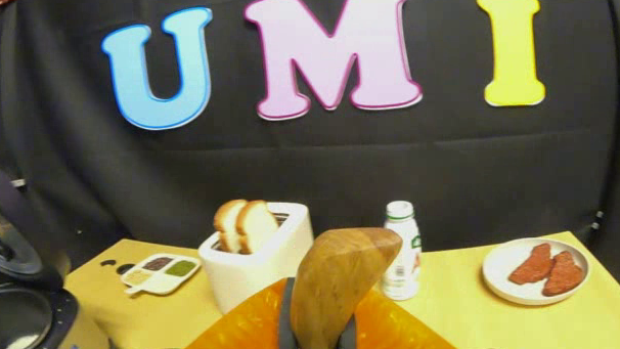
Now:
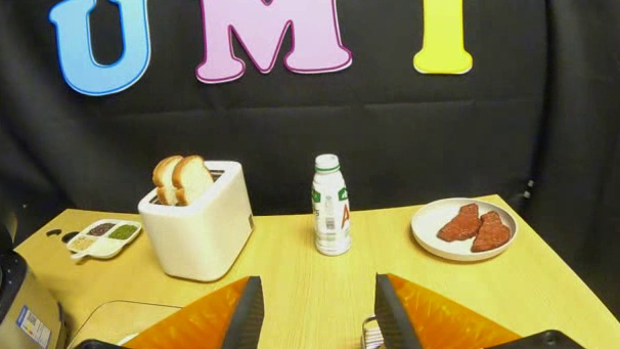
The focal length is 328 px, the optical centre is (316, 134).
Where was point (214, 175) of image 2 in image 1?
[279, 219]
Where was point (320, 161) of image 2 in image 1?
[392, 208]
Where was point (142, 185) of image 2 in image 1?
[203, 223]
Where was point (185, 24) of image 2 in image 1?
[245, 57]
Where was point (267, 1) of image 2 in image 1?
[330, 33]
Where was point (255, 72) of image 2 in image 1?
[320, 109]
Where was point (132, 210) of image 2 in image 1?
[191, 247]
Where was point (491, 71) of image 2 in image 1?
[563, 100]
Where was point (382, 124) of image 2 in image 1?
[454, 160]
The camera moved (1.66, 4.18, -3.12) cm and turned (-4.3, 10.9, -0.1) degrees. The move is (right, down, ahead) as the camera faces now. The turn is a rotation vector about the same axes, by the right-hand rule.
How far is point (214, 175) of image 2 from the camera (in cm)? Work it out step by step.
Match in image 1: (279, 219)
Lens distortion: too large to triangulate
Depth by eye ~ 58.5 cm
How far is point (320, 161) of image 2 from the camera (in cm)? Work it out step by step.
Match in image 1: (392, 208)
Lens distortion: too large to triangulate
Depth by eye ~ 52.5 cm
